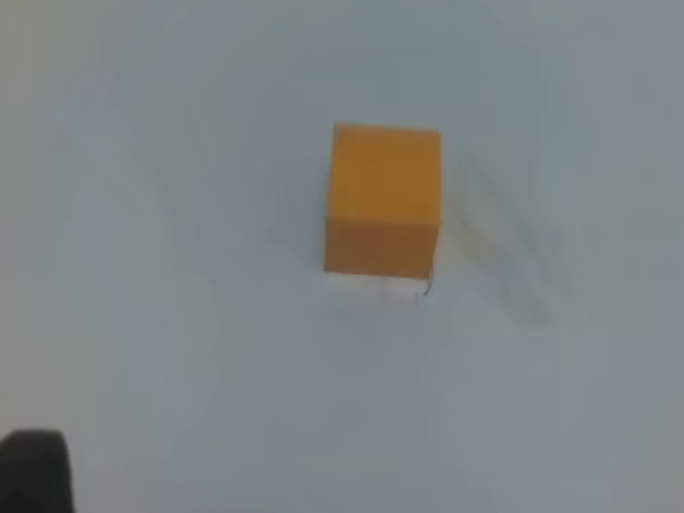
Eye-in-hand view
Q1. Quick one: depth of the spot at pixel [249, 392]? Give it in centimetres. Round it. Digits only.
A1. 39

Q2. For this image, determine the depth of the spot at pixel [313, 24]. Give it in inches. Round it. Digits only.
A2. 19

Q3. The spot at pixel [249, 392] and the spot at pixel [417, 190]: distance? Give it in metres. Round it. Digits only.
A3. 0.09

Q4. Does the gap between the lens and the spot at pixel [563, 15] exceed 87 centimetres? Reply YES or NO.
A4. NO.

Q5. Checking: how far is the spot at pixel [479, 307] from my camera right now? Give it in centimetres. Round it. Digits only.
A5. 41

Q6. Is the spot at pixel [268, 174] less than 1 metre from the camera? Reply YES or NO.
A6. YES.

